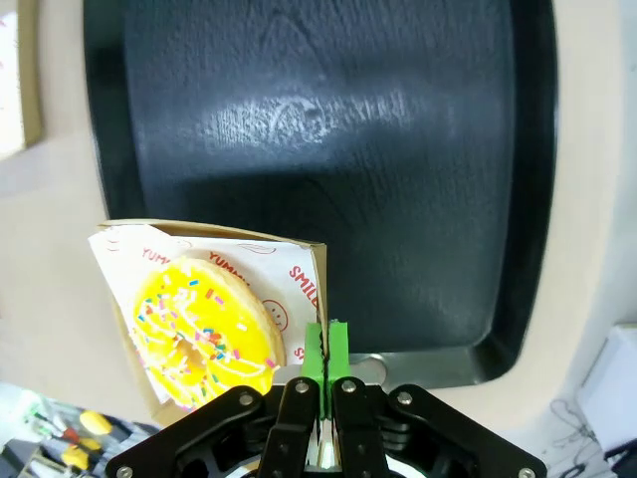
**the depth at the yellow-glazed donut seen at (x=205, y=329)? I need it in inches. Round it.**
6

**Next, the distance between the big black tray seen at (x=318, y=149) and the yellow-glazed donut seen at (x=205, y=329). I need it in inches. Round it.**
5

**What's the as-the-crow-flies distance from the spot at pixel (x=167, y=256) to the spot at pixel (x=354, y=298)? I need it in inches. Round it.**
5

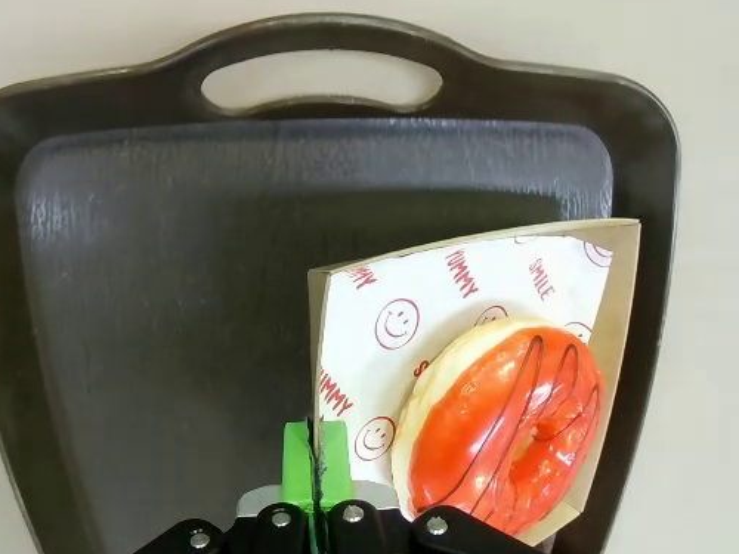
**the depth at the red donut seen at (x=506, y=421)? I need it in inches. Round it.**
6

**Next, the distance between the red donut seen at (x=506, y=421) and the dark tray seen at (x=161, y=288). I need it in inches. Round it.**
5

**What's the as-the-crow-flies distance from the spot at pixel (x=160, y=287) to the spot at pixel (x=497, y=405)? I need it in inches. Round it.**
5

